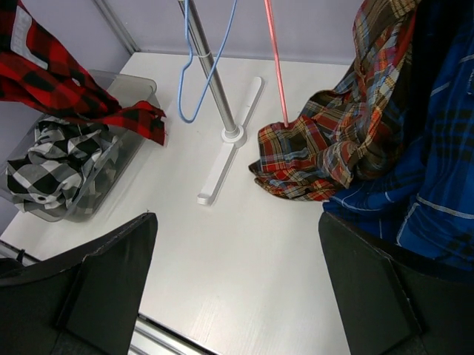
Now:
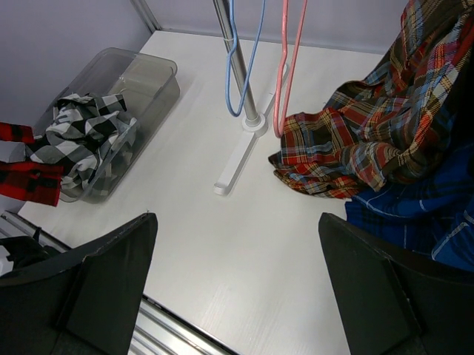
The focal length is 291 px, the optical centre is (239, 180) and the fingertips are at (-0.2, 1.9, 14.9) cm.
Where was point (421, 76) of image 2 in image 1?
[370, 77]
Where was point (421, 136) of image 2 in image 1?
[373, 129]
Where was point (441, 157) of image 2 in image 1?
[400, 152]
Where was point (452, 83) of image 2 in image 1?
[395, 82]
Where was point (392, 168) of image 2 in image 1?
[354, 162]
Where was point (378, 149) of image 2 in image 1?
[343, 147]
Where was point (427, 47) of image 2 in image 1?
[373, 53]
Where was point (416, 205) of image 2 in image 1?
[383, 198]
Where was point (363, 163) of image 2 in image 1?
[333, 162]
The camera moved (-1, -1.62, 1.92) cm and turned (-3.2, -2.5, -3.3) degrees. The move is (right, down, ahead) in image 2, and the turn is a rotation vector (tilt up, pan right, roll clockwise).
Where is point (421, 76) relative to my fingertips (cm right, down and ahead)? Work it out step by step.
Same point in image 1: (370, 77)
Lens distortion: small
Corrected for the turn = (370, 77) rotated by (3.2, 2.5, 3.3) degrees = (395, 64)
Disparity in x = 395 - 421 = -26 px
Pixels from centre = 395 - 239 = 156 px
Depth = (focal length * move right - pixels from centre * move ahead) / disparity = (291 * (-1) - 156 * 1.92) / (-26) = (-291 - 299.52) / (-26) = -590.52 / (-26) = 22.7 cm
Right of the camera: about 14.3 cm
Down from the camera: about -8.3 cm
Offset = (right, down, depth) - fingertips = (14.3, -8.3, 22.7) - (-0.2, 1.9, 14.9) = (14.5, -10.2, 7.8) cm
Would closing now pinch that exact spot? no
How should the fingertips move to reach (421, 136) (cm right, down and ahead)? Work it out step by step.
Same point in image 1: (373, 129)
Lens distortion: small
Corrected for the turn = (373, 129) rotated by (3.2, 2.5, 3.3) degrees = (394, 119)
Disparity in x = 394 - 421 = -27 px
Pixels from centre = 394 - 239 = 155 px
Depth = (focal length * move right - pixels from centre * move ahead) / disparity = (291 * (-1) - 155 * 1.92) / (-27) = (-291 - 297.6) / (-27) = -588.6 / (-27) = 21.8 cm
Right of the camera = (x - centre x) * depth / focal length = (421 - 239) * 21.8 / 291 = 13.6 cm
Down from the camera = (y - centre y) * depth / focal length = (136 - 180) * 21.8 / 291 = -3.3 cm
Offset = (right, down, depth) - fingertips = (13.6, -3.3, 21.8) - (-0.2, 1.9, 14.9) = (13.8, -5.2, 6.9) cm
Would closing now pinch that exact spot? no
